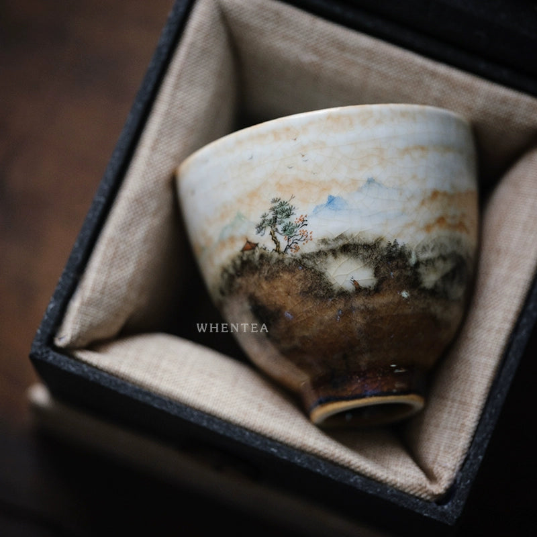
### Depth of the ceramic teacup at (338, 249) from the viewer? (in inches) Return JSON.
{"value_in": 8.7}

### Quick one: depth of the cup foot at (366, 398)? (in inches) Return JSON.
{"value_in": 9.0}

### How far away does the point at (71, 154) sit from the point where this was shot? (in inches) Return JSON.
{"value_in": 12.8}

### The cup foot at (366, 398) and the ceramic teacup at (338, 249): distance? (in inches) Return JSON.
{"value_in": 1.3}

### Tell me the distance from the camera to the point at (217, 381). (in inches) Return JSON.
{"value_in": 9.6}

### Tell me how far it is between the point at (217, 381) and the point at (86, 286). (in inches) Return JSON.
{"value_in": 1.5}

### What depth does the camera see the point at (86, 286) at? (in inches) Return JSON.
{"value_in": 9.5}

